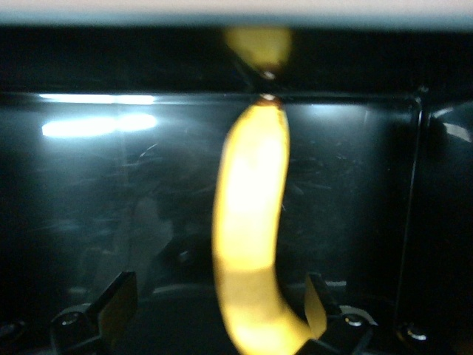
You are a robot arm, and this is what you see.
### which way in the cam pic up or down so the jaws face the long curved yellow banana at 261,325
down

### Left or right of the claw is the long curved yellow banana at 261,325?
right

